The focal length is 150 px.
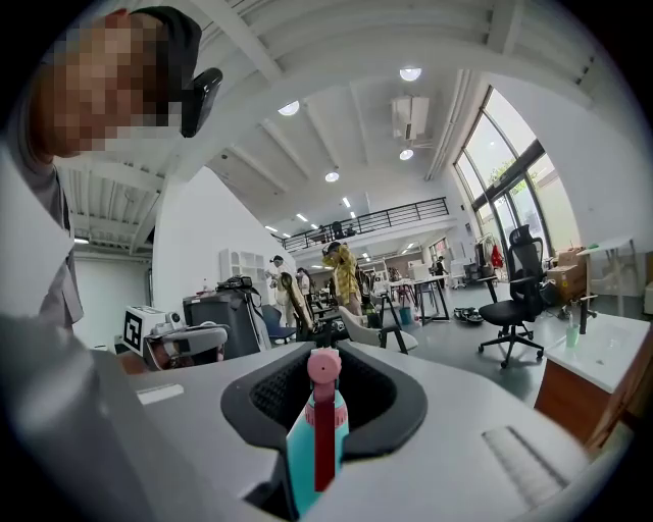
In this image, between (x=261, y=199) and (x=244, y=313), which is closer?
(x=244, y=313)

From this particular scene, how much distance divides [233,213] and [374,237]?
199.91 inches

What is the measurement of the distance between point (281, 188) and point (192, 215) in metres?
5.46

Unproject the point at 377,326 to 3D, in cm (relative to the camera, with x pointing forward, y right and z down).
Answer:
(138.5, 47.2, 59.7)

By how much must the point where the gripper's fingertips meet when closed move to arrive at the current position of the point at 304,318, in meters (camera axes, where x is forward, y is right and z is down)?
(1.420, -0.231, 0.502)

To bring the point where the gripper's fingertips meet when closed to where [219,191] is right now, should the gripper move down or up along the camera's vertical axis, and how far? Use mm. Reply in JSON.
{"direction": "up", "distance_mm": 1614}

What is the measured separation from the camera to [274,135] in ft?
13.39

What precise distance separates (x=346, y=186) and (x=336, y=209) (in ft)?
5.64

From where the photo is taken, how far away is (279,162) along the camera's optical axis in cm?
544.5

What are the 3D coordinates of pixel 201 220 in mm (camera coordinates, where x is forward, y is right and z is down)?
(2147, -2149, -750)

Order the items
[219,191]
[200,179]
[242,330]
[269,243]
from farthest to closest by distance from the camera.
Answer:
[269,243] > [219,191] > [200,179] > [242,330]

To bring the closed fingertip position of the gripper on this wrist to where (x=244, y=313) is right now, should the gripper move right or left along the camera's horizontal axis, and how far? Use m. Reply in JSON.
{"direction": "left", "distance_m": 0.800}

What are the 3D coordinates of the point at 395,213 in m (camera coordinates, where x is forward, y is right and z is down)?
(6.175, 2.922, -2.210)

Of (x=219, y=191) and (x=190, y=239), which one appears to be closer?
(x=190, y=239)

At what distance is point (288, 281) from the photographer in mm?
1591

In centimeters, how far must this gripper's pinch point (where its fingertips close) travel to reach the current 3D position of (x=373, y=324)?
146.1

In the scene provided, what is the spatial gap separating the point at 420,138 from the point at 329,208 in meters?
5.70

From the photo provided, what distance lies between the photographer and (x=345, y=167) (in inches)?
243.71

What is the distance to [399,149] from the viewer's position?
502.1cm

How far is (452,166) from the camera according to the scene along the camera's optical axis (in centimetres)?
419.1

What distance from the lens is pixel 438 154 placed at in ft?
13.22

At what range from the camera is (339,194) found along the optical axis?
770.5 centimetres

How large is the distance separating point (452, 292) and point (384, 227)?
3.47 meters

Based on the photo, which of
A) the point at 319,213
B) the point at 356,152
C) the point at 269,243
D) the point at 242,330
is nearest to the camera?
the point at 242,330

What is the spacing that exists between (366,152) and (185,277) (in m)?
6.95

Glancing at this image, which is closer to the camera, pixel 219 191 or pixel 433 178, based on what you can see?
pixel 219 191

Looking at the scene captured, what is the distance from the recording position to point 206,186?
7.708ft
